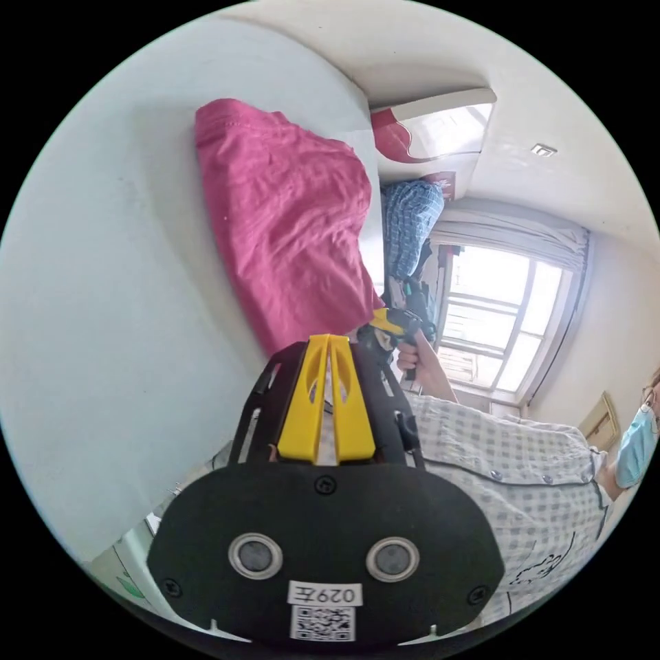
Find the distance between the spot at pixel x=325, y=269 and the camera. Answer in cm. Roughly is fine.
It's 29 cm away.
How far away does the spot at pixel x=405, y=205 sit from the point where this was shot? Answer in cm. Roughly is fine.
Depth: 104 cm.
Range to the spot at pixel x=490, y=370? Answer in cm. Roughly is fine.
Somewhere near 331 cm.
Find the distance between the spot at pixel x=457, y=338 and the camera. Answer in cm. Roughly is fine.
Maybe 354 cm.
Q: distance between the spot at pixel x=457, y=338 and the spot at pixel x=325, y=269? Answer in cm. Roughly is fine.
approx 416 cm
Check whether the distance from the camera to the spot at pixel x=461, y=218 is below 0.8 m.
No.
